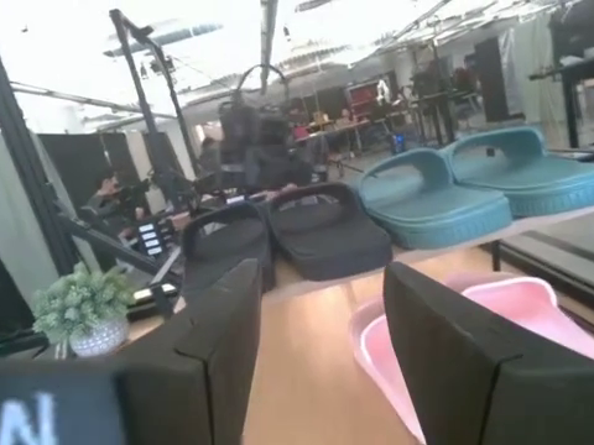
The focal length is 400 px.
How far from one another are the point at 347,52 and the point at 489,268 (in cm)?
401.7

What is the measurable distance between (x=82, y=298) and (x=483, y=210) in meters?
0.588

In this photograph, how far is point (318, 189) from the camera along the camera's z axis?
0.442 m

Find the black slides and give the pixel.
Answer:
(300,229)

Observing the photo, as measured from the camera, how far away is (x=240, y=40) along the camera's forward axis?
12.251 ft

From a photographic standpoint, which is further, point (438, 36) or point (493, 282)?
point (438, 36)

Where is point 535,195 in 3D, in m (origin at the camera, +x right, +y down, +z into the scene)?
(0.185, -0.021, 0.316)

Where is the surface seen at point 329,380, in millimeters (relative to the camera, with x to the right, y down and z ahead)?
(36, 176, 450)

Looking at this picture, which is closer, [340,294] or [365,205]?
[365,205]

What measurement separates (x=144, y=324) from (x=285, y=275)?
50.9 cm

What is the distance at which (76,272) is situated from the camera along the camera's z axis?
666mm

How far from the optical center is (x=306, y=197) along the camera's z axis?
1.477ft

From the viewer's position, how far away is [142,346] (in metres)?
0.062

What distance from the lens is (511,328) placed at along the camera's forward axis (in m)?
0.072

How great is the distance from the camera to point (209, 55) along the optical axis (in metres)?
3.706

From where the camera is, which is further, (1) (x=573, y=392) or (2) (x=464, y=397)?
(2) (x=464, y=397)

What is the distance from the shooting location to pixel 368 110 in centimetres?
432.3

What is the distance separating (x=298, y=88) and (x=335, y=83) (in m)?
0.395
